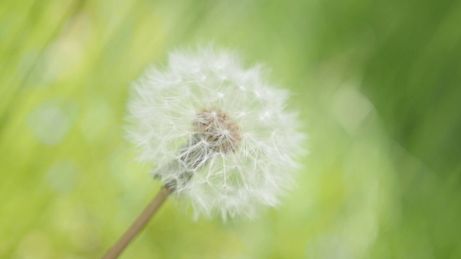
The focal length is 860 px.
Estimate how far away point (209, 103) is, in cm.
20.8
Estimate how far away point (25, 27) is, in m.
0.26
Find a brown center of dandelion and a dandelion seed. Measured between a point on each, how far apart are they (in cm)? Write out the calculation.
Brown center of dandelion: at (217, 129), depth ≈ 19.8 cm
Dandelion seed: at (215, 132), depth ≈ 19.8 cm
Difference in the image plane ≈ 0.1 cm
Depth difference = 19.8 - 19.8 = 0.0 cm
Total distance = √(difference in the image plane² + depth difference²) = √(0.1² + 0.0²) = 0.1 cm
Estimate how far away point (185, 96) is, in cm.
21.1
